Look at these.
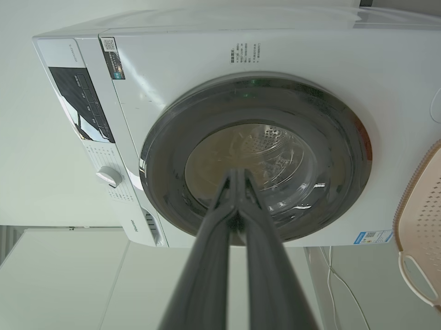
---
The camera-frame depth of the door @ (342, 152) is 43 cm.
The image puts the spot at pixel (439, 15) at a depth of 50 cm.
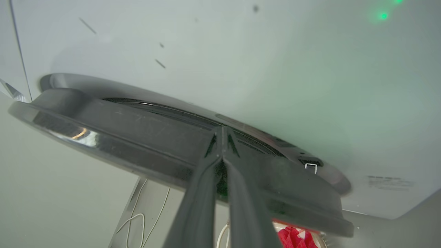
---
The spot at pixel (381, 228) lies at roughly 45 cm from the camera.
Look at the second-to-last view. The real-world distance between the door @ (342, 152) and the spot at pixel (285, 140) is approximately 13 cm.
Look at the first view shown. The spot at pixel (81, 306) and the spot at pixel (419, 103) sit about 199 cm from each other.
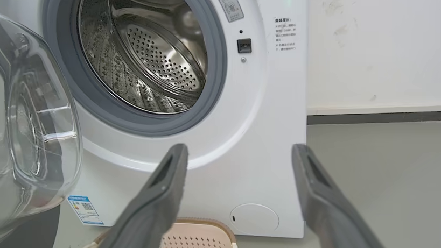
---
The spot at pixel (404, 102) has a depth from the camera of 98 cm.
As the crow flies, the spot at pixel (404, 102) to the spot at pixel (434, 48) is 21 cm.
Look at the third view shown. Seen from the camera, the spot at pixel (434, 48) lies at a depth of 88 cm.
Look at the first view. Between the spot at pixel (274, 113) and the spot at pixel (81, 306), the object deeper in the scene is the spot at pixel (81, 306).
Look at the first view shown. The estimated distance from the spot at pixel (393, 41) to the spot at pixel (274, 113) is 22 cm.
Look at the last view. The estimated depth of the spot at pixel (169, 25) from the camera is 83 cm.
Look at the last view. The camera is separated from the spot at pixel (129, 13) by 84 cm.
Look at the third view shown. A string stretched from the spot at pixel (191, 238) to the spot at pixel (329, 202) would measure 56 cm.
